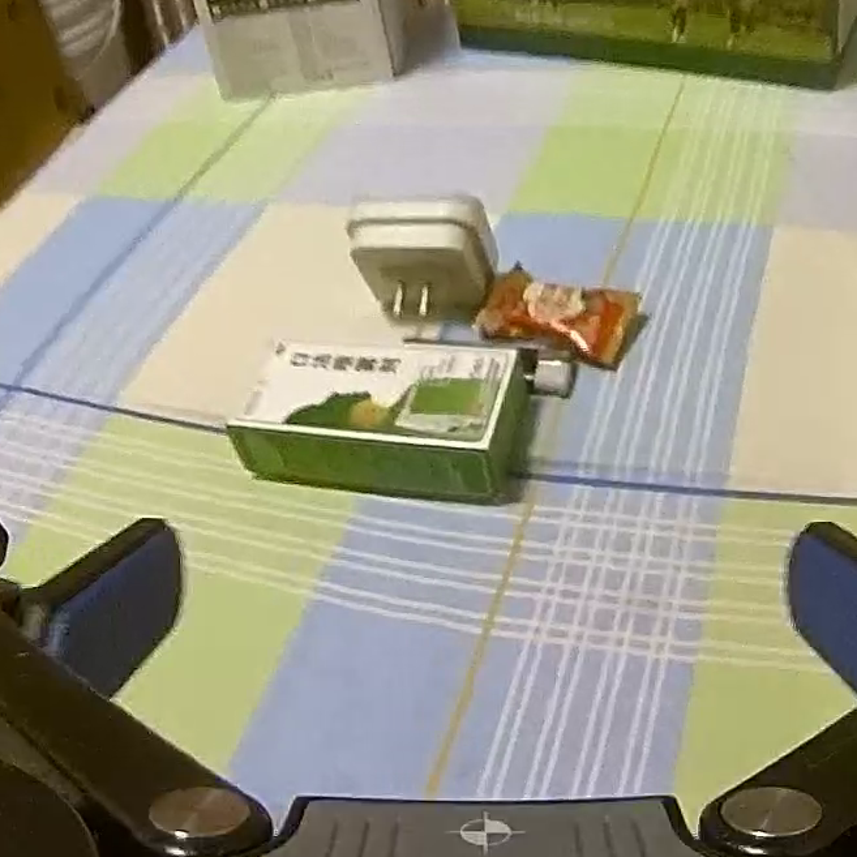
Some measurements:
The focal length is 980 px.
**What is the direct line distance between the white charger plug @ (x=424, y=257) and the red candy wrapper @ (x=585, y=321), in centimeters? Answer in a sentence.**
A straight line from the white charger plug @ (x=424, y=257) to the red candy wrapper @ (x=585, y=321) would be 7.7 cm long.

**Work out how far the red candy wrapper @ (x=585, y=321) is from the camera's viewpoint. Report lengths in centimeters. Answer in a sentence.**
In camera coordinates, the red candy wrapper @ (x=585, y=321) has a depth of 43.4 cm.

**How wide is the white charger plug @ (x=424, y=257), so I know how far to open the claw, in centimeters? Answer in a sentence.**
The estimated width of the white charger plug @ (x=424, y=257) is 6.5 cm.

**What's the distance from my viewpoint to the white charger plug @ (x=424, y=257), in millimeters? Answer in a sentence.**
The white charger plug @ (x=424, y=257) has a depth from the camera of 439 mm.

